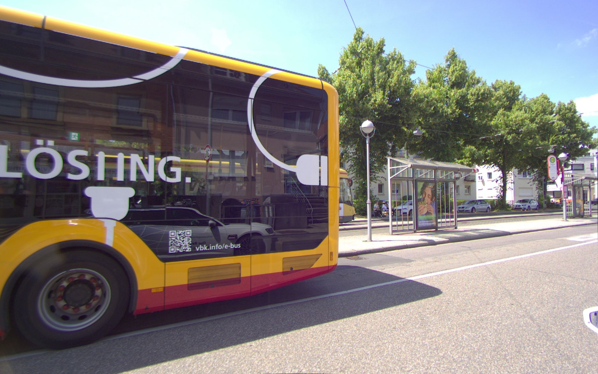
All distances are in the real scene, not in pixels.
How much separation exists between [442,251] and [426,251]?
0.42 meters

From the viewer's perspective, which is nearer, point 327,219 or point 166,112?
point 166,112

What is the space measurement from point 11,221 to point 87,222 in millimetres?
567

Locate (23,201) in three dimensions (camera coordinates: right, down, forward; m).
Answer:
(-2.55, 0.11, 2.81)

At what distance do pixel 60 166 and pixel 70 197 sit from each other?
1.31 feet

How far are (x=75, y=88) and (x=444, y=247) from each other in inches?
346

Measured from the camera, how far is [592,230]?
11.9 metres

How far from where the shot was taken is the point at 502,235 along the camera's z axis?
11.1 meters

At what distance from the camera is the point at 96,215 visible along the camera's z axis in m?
3.11

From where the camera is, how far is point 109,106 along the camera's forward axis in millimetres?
3182

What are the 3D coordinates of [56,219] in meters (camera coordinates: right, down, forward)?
(-2.36, 0.28, 2.96)

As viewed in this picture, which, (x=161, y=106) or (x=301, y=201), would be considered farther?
(x=301, y=201)

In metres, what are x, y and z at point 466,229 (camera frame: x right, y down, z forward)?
(6.46, 1.52, 12.00)

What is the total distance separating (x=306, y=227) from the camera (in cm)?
440

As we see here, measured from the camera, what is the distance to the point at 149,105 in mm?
3582

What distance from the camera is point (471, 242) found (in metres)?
9.20

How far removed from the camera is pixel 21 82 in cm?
296

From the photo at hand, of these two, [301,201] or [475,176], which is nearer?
[301,201]

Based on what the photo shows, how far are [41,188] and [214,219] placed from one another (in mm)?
1681

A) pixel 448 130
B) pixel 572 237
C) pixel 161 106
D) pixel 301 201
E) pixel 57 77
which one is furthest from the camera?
pixel 448 130

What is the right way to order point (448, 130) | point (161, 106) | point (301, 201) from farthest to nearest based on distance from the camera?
1. point (448, 130)
2. point (301, 201)
3. point (161, 106)

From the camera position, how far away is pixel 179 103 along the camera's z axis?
11.8ft

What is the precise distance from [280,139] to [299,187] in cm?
155
